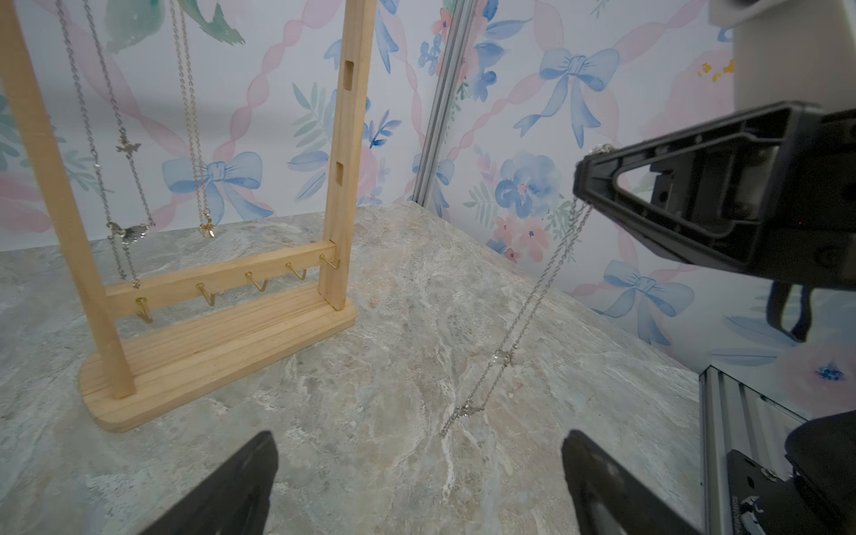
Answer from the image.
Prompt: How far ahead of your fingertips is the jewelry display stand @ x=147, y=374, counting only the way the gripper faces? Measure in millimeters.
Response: 135 millimeters.

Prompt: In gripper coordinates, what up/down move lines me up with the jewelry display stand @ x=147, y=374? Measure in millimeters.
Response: 106 millimeters down.

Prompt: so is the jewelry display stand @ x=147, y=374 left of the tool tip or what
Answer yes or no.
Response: Yes.

